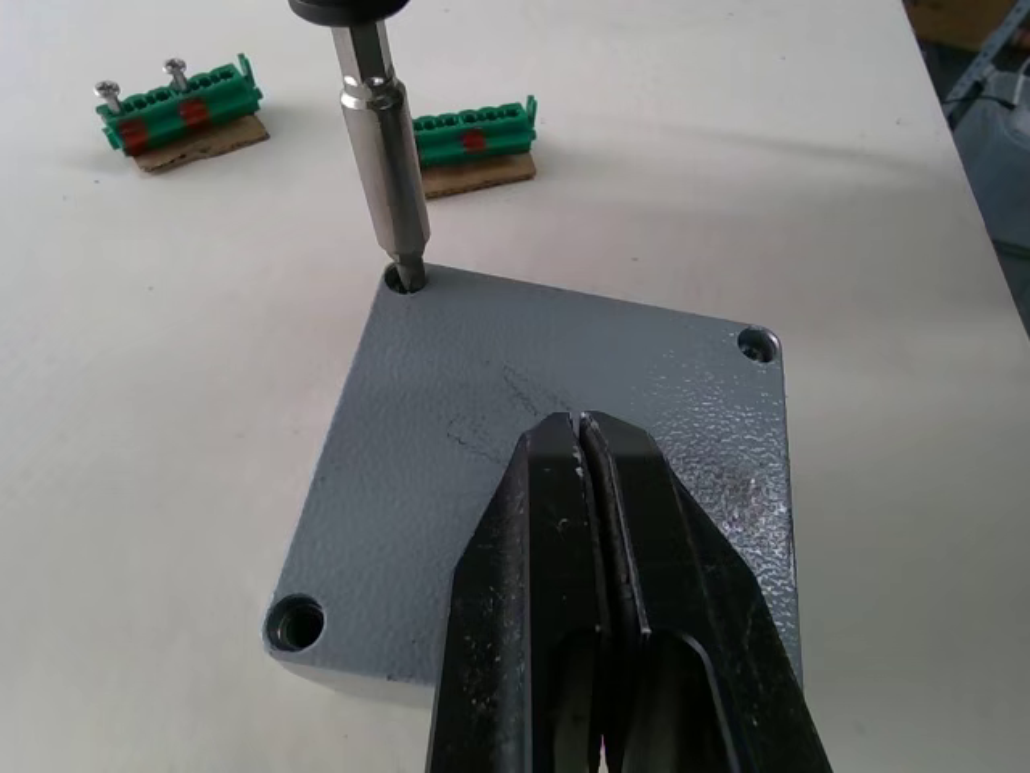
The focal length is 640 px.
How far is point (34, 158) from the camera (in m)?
0.201
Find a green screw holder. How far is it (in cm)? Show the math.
Position in the image: (453, 137)
Opposite edges: (473, 110), (483, 157)
Apparent size = sqrt((483 - 473)**2 + (157 - 110)**2) = 48 px
True size ~ 1.5 cm
Distance = focal length * true size / apparent size = 640 * 1.5 / 48 = 20.0 cm
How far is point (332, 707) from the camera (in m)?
0.134
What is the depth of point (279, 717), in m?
0.132
